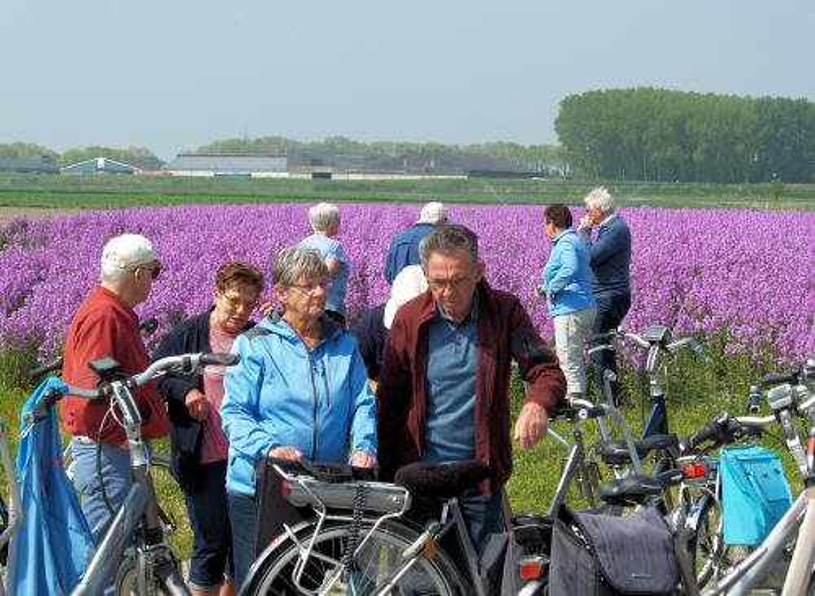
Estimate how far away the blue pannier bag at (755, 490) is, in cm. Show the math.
Opposite edges: (755, 445), (755, 547)
Real size ≈ 40.2 cm
Size in pixels = 547 - 445 = 102 px
Focal length ≈ 1350 px
Distance = focal length · real size / size in pixels = 1350 · 40.2 / 102 = 532.1 cm
